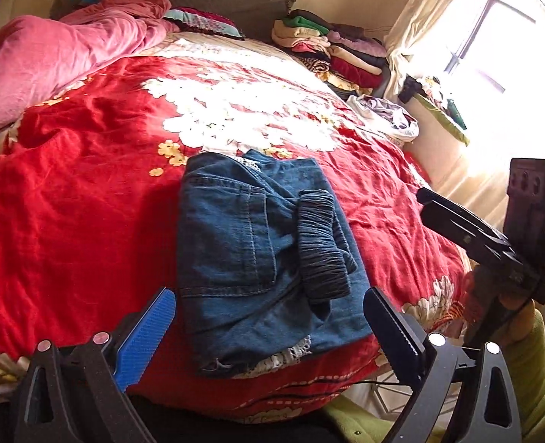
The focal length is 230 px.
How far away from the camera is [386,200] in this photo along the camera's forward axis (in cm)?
38.4

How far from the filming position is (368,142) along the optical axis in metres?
0.482

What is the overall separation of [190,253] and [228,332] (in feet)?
0.199

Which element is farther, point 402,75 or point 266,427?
point 402,75

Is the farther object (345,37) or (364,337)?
(345,37)

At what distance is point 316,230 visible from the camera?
7.45 inches

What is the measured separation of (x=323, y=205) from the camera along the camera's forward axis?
206mm

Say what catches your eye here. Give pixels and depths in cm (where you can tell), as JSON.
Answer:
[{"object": "white bag", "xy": [389, 116], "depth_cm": 143.2}, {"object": "pink quilt", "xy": [40, 67]}, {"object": "red floral cover", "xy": [78, 219], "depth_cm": 16.1}]

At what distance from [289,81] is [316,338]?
2.451ft

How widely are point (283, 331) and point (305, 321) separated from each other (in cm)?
2.0

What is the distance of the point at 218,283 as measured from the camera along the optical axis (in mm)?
151

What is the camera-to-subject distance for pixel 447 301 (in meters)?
0.310

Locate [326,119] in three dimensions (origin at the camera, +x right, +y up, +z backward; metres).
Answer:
(0.126, 0.240, -0.505)

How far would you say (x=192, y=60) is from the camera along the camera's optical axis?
1.782 feet

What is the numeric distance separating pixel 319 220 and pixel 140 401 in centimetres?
21.8

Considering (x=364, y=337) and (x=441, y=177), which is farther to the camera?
(x=441, y=177)

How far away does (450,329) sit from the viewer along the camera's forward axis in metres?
0.334

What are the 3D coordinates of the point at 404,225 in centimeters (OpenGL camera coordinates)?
(22.4, -0.6, -35.3)
